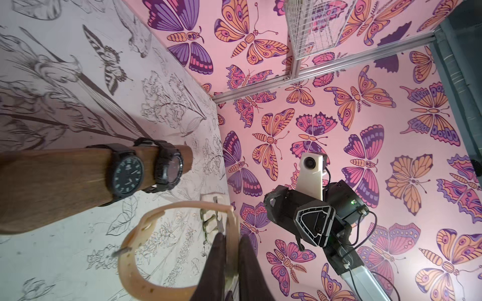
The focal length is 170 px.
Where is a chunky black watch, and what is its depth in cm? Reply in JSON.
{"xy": [124, 177], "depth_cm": 16.7}
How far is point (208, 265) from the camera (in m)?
0.069
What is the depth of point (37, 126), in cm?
18.0
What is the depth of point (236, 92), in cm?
86.3
